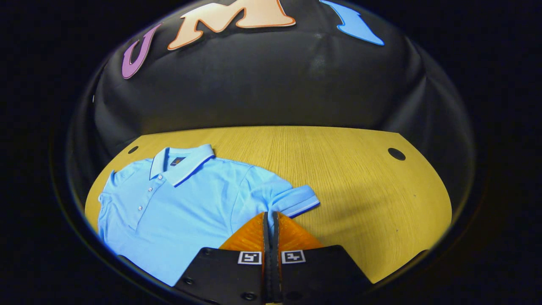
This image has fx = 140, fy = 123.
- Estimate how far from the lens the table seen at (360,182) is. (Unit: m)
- 0.185 m
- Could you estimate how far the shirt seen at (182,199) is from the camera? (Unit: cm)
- 16.8 cm
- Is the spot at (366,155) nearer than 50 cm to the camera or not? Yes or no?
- yes
